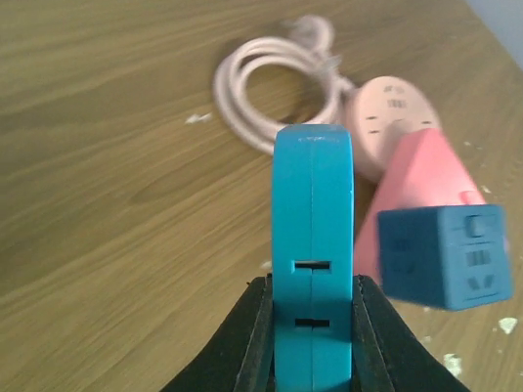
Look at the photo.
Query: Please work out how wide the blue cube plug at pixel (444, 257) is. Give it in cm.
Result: Somewhere near 7.9 cm.
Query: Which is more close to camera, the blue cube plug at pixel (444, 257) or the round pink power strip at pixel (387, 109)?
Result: The blue cube plug, it seems.
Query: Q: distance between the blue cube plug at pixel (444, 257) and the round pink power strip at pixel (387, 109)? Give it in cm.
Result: approx 16.3 cm
